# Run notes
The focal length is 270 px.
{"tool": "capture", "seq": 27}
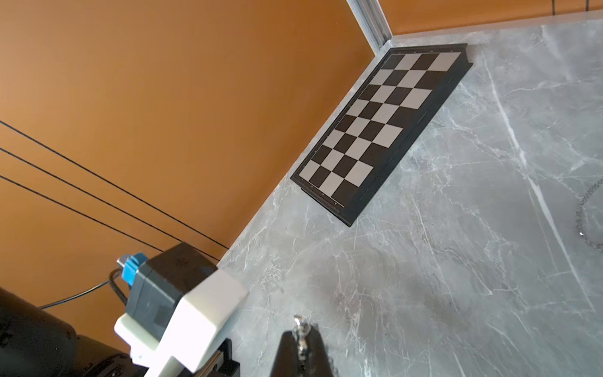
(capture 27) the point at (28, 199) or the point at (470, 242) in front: the point at (470, 242)
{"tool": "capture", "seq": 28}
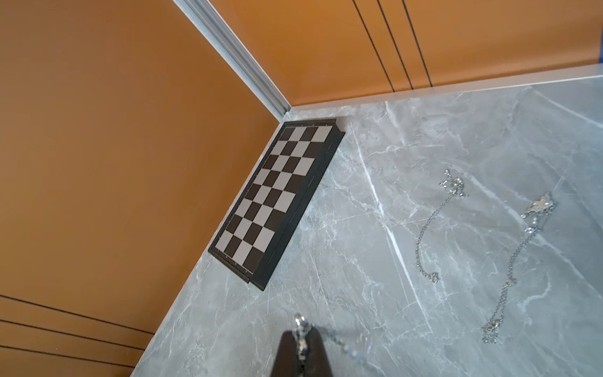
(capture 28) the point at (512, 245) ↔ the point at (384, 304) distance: 6 inches
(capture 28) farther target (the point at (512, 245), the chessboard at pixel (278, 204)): the chessboard at pixel (278, 204)
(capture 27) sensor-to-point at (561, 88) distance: 13 inches
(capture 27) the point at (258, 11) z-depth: 21 inches
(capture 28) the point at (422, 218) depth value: 14 inches
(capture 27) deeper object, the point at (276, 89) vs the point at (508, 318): the point at (276, 89)
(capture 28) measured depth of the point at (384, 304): 13 inches
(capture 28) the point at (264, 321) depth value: 16 inches
